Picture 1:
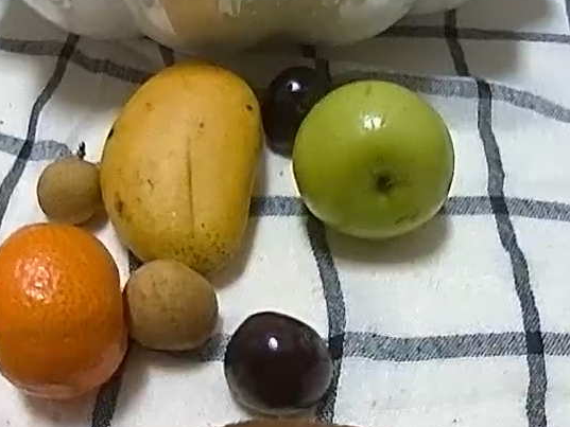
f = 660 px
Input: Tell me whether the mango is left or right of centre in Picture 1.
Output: left
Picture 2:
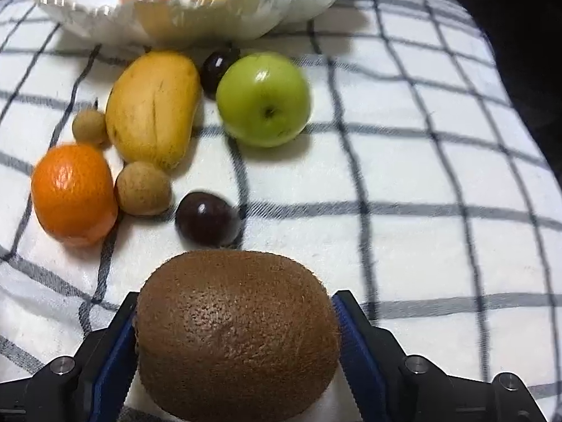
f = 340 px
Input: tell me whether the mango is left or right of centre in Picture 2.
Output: left
